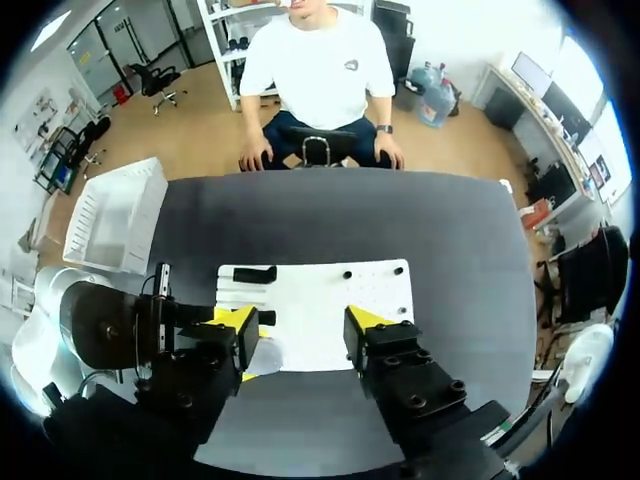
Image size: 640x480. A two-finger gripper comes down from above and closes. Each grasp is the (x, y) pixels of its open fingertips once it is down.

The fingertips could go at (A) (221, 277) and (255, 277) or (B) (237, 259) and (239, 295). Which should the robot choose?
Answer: B

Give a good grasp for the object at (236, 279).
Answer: [[257, 291], [258, 263]]

